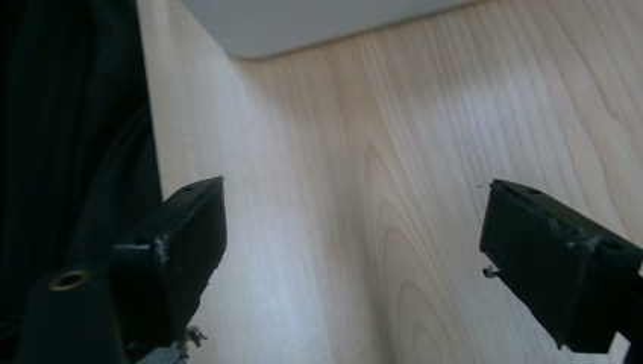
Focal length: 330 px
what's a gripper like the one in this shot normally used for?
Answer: grasping and holding objects
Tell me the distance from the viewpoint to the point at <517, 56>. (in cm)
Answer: 18.6
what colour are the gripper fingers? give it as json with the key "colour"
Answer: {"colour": "black"}
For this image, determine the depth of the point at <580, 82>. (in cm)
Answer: 17.9
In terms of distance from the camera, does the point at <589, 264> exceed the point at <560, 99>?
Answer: Nope
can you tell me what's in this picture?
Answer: two dark gripper fingers are open over a light wood-grain surface, with the edge of a pale grey object at the top and dark fabric on the left.
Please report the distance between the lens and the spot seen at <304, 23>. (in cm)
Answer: 18.2
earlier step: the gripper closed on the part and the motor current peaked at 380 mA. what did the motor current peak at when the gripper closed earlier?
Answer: 380 mA
